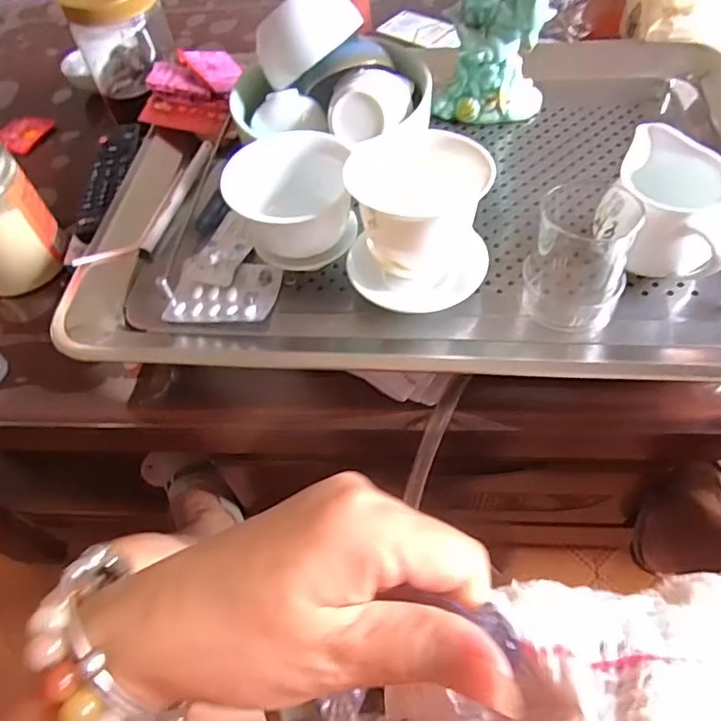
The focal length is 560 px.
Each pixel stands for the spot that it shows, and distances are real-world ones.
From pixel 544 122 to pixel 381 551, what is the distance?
47.2 cm

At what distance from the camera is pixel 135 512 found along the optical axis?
3.298 ft

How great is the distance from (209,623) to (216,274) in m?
0.30

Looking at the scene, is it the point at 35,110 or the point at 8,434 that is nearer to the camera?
the point at 8,434

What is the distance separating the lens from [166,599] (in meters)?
0.16

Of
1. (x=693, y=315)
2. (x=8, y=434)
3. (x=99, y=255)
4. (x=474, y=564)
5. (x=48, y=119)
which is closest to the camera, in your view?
(x=474, y=564)

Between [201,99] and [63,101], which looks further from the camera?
[63,101]

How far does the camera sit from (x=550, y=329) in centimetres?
38.2

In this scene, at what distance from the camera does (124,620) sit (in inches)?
6.34

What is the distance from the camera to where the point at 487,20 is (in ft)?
1.47

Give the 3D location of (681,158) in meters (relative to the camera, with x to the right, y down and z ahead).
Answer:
(0.212, -0.133, 0.370)

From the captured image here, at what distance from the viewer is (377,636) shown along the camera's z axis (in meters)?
0.16

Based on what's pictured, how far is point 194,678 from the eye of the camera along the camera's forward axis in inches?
6.19

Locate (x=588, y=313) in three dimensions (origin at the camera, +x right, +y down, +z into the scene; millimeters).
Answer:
(149, -31, 368)

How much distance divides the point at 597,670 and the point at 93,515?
0.95 meters

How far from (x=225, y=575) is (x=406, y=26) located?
632 millimetres

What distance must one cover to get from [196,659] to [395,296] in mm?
276

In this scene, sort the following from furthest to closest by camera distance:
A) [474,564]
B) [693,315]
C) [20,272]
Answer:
[20,272]
[693,315]
[474,564]

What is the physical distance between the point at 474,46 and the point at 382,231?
0.21 meters

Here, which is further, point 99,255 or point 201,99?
point 201,99

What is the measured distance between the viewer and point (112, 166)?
0.53 metres

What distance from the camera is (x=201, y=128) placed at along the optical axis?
0.52 meters

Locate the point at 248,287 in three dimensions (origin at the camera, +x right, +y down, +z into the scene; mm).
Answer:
(-84, -54, 420)
